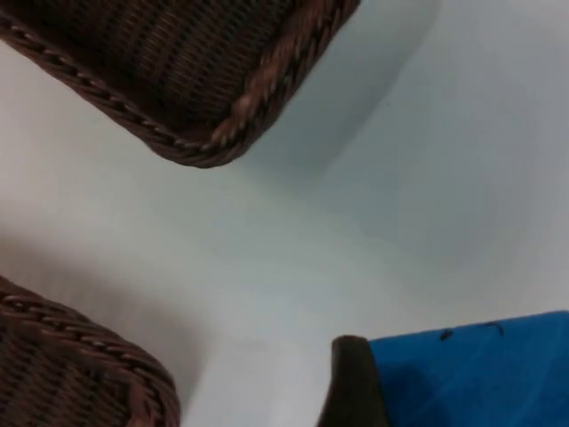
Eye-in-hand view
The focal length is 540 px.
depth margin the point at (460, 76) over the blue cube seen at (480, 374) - 10.7 inches
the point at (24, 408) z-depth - 13.2 inches
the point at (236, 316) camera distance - 13.8 inches
